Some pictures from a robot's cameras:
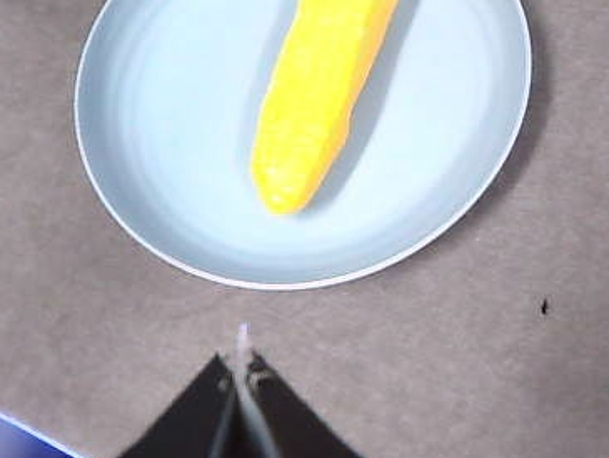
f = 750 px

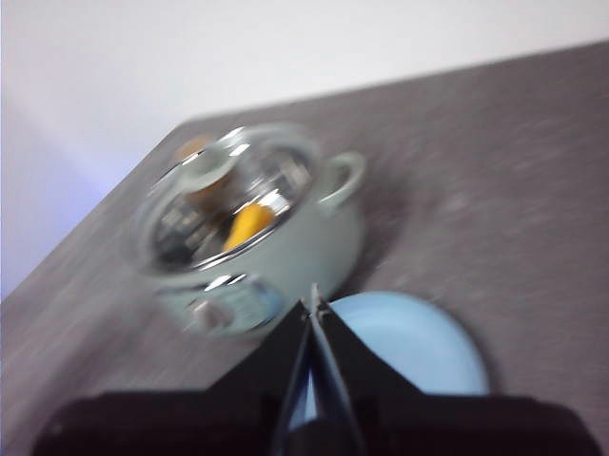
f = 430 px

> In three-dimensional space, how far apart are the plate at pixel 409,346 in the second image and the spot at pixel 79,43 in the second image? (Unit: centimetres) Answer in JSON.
{"value_cm": 103.2}
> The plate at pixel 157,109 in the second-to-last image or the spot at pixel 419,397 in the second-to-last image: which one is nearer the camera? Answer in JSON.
{"value": "spot at pixel 419,397 in the second-to-last image"}
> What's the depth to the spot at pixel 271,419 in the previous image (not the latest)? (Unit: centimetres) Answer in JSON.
{"value_cm": 10.2}
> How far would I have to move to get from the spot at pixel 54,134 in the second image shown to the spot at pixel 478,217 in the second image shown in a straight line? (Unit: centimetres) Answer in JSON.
{"value_cm": 130.4}
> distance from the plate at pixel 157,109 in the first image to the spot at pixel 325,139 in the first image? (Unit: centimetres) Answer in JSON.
{"value_cm": 9.6}
